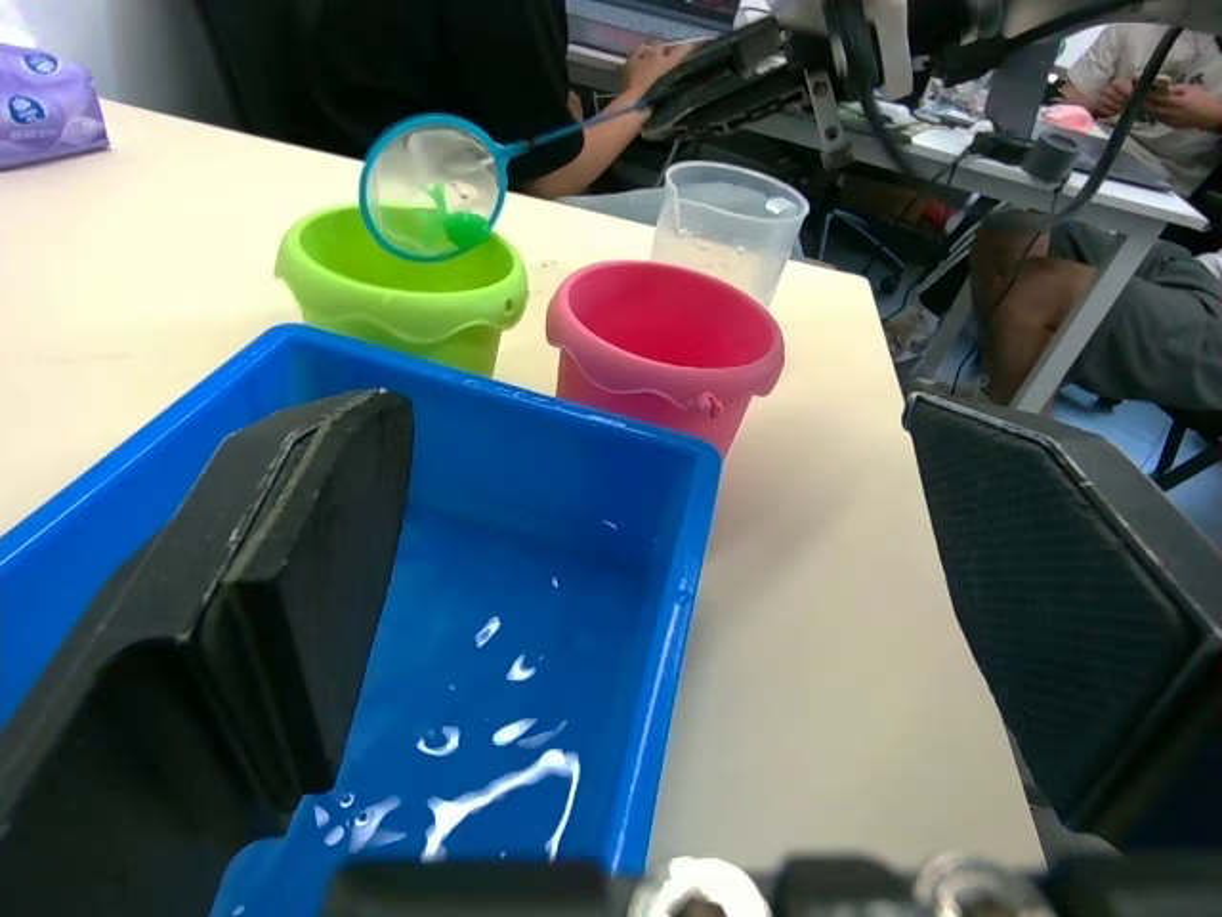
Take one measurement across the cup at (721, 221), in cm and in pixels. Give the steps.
Actual size ≈ 8.5 cm
Opposite edges: (663, 198), (790, 249)
Size in the image = sqrt((790 - 663)^2 + (249 - 198)^2) = 137 px
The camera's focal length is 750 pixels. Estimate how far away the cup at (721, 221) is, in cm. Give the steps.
Distance = focal length * actual size / size in the image = 750 * 8.5 / 137 = 46.5 cm
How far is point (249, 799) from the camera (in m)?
0.066
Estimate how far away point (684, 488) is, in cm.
29.0
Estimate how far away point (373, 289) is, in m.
0.322
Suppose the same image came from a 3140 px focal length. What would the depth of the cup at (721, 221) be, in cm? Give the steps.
Distance = focal length * actual size / size in the image = 3140 * 8.5 / 137 = 194.8 cm
